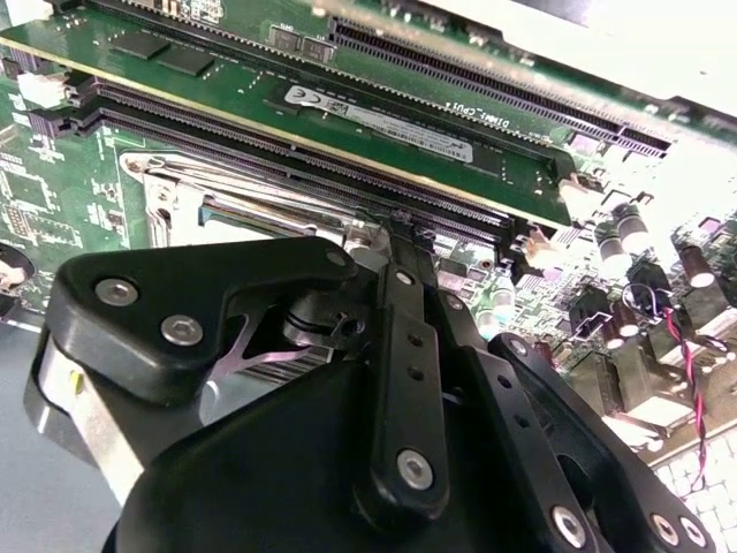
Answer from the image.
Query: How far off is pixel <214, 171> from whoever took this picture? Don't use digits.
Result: Fifteen centimetres
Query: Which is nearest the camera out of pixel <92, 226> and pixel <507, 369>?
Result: Pixel <507, 369>
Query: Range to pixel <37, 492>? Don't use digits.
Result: Nineteen centimetres
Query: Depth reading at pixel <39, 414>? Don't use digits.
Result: Eight centimetres
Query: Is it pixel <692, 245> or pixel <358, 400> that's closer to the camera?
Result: Pixel <358, 400>
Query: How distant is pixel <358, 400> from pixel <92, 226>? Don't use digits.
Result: Fifteen centimetres
